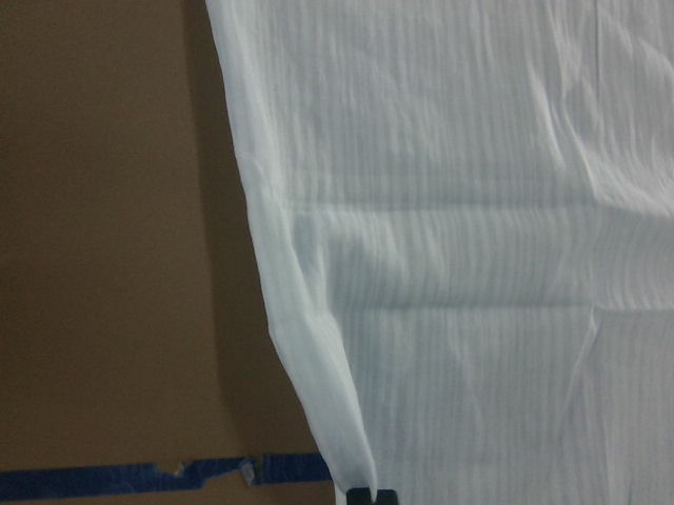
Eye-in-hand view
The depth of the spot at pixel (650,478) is 20 cm.
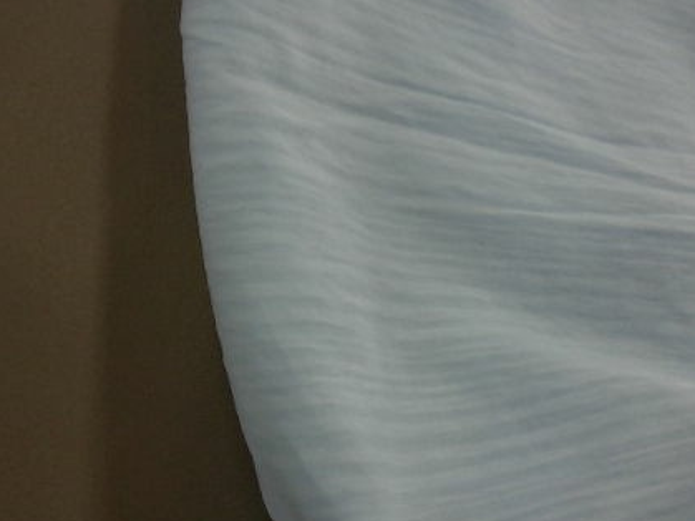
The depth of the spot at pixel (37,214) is 16 cm.
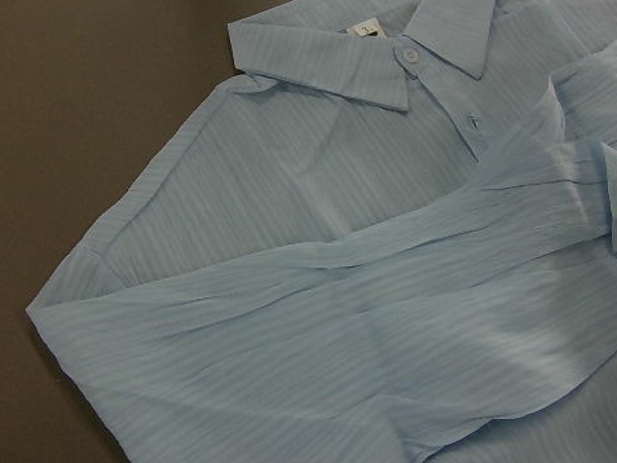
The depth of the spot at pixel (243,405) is 33 cm.
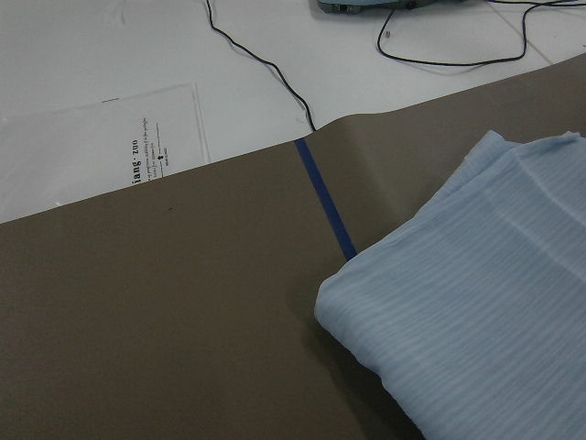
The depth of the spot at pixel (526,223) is 35 cm.
